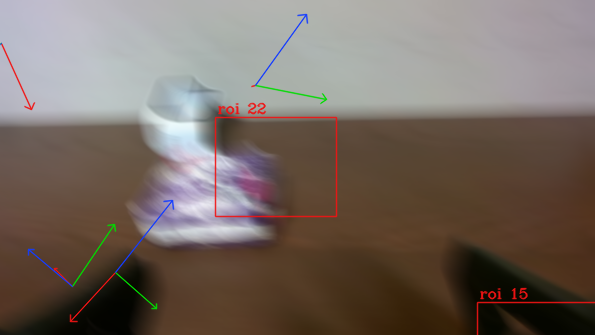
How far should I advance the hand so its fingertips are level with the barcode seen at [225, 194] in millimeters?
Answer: 196
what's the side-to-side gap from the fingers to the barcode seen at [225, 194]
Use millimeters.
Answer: left: 72
